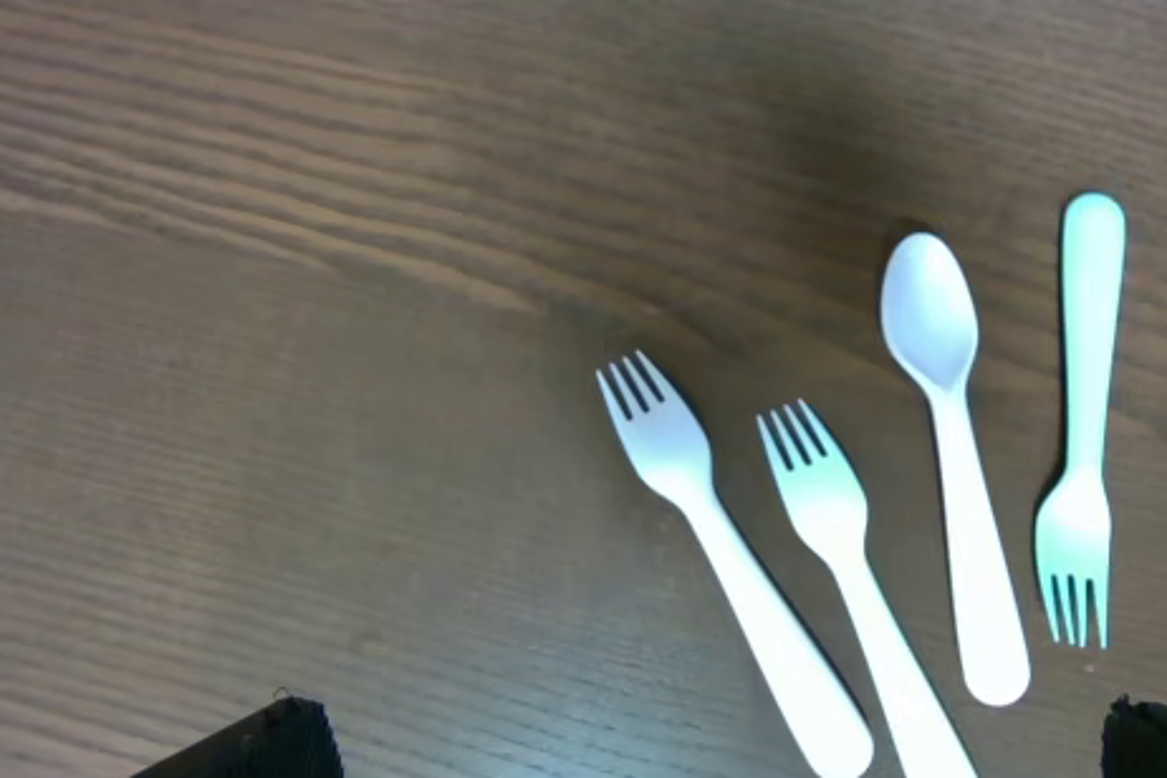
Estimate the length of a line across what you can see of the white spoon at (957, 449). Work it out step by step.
True size: about 16.2 cm
Endpoints: (910, 235), (1013, 701)
Size in the image = sqrt((1013 - 910)^2 + (701 - 235)^2) = 477 px
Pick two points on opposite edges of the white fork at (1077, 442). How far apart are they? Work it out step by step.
True size: about 15.9 cm
Endpoints: (1069, 642), (1089, 195)
Size in the image = sqrt((1089 - 1069)^2 + (642 - 195)^2) = 447 px
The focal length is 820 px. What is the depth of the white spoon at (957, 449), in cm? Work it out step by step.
Depth = focal length * true size / size in the image = 820 * 16.2 / 477 = 27.8 cm
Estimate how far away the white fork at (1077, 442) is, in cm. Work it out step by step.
Depth = focal length * true size / size in the image = 820 * 15.9 / 447 = 29.2 cm
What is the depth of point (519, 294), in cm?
29.1
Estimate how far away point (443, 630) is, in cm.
27.3
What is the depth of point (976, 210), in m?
0.299
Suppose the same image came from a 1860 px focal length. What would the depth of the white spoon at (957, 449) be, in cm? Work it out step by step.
Depth = focal length * true size / size in the image = 1860 * 16.2 / 477 = 63.2 cm
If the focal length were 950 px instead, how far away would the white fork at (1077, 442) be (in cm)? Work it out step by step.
Depth = focal length * true size / size in the image = 950 * 15.9 / 447 = 33.8 cm
